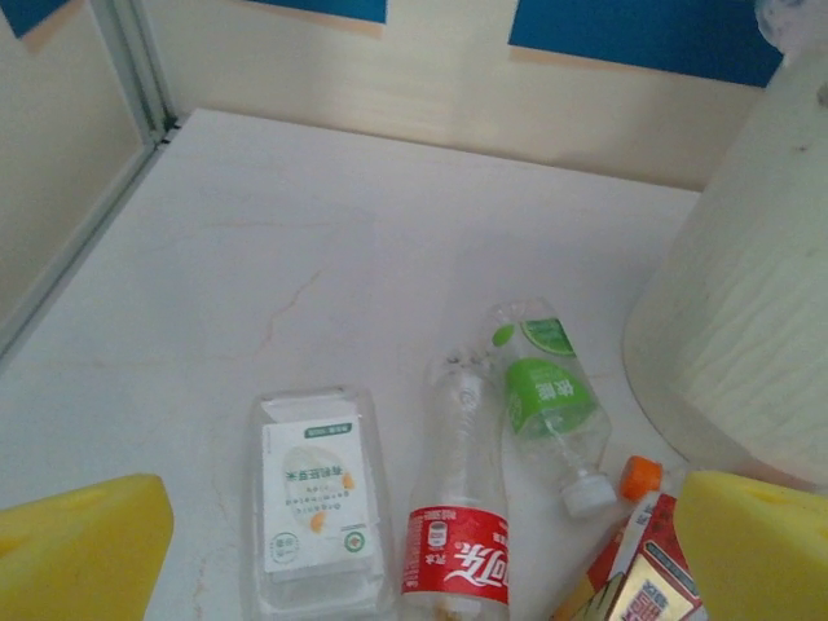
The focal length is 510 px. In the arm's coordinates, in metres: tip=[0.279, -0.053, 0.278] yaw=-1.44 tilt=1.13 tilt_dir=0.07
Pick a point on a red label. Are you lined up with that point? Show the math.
Red label: pixel (456, 544)
Where the gripper would land if lowered vertically: below the image
Offset right in the image ≈ 0.044 m
Offset up in the image ≈ 0.045 m
Image right, in the arm's axes = (cos(yaw), sin(yaw)) = (cos(-1.44), sin(-1.44)) = (0.130, -0.991)
Image up, in the arm's axes = (-sin(yaw), cos(yaw)) = (0.991, 0.130)
Move = offset right × image right + offset up × image up = 0.044 × (0.130, -0.991) + 0.045 × (0.991, 0.130) = (0.050, -0.038) m
New position = tip + move = (0.279, -0.053) + (0.050, -0.038) = (0.329, -0.091) m
Distance to move = √(0.050² + (-0.038)²) = 0.063 m
Lined up (within 0.02 m)? 0.063 ≥ 0.02, so no
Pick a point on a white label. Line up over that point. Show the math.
White label: pixel (315, 497)
Where the gripper would land if lowered vertically: below the image
Offset right in the image ≈ -0.037 m
Offset up in the image ≈ 0.070 m
Image right, in the arm's axes = (cos(yaw), sin(yaw)) = (cos(-1.44), sin(-1.44)) = (0.130, -0.991)
Image up, in the arm's axes = (-sin(yaw), cos(yaw)) = (0.991, 0.130)
Move = offset right × image right + offset up × image up = -0.037 × (0.130, -0.991) + 0.070 × (0.991, 0.130) = (0.065, 0.046) m
New position = tip + move = (0.279, -0.053) + (0.065, 0.046) = (0.344, -0.007) m
Distance to move = √(0.065² + 0.046²) = 0.080 m
Lined up to begin with (within 0.02 m)? 0.080 ≥ 0.02, so no
